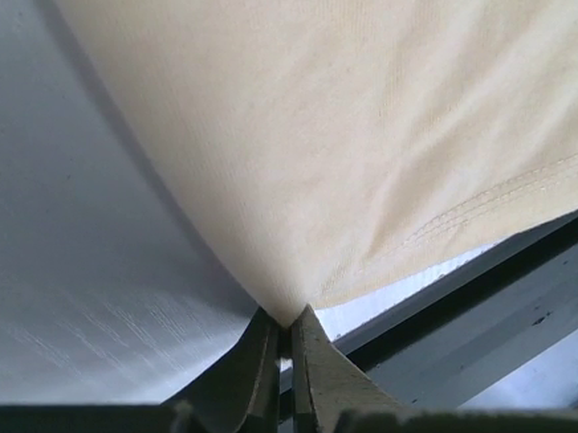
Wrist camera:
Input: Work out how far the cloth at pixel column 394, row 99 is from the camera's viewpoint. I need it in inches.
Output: 4.4
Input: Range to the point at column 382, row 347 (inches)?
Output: 8.3
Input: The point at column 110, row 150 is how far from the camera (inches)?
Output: 3.4
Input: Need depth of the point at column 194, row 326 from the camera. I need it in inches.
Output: 5.1
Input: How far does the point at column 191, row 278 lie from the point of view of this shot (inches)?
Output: 4.6
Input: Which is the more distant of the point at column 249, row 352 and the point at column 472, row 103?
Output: point at column 472, row 103
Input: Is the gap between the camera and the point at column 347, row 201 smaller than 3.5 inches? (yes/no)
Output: no
